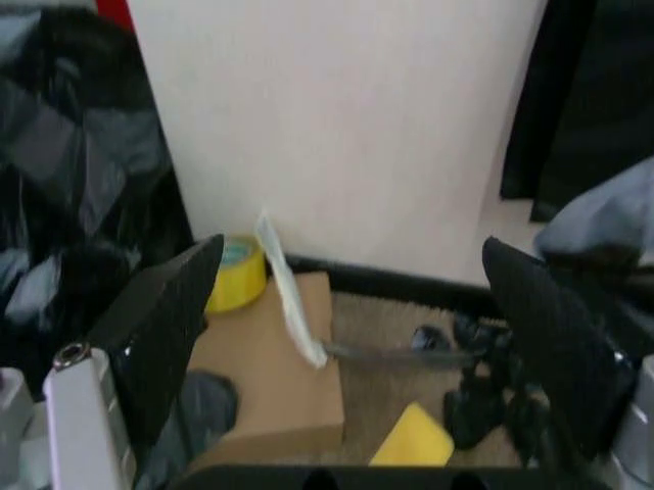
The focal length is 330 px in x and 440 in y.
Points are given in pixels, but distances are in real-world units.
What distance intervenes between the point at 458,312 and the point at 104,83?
59.6 centimetres

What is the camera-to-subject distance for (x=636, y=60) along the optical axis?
0.281m

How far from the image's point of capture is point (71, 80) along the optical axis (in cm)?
43.7

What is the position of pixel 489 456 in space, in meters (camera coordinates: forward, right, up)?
(0.445, 0.221, -0.211)

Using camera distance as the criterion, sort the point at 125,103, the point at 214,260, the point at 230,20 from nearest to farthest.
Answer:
1. the point at 214,260
2. the point at 230,20
3. the point at 125,103

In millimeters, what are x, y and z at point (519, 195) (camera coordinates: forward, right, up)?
(374, 219, 45)

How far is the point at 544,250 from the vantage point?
0.266 m

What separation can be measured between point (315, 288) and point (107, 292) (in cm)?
27.5

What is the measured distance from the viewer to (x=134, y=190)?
0.438 m

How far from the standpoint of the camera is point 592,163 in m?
0.331

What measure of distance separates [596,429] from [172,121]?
493 millimetres

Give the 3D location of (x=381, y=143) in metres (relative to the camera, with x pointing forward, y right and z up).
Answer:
(0.421, 0.070, 0.101)

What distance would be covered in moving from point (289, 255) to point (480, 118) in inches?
12.67

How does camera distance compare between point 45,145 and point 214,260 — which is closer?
point 214,260

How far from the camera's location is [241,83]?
405 millimetres

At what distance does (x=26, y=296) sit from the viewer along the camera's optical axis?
0.312 metres

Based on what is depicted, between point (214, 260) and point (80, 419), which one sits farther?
point (214, 260)

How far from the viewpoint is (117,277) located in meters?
0.397

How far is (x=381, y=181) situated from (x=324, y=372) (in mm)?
208

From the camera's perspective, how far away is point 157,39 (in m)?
0.393

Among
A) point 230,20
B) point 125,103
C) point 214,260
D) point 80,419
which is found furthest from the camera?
point 125,103

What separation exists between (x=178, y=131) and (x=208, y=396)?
0.272m
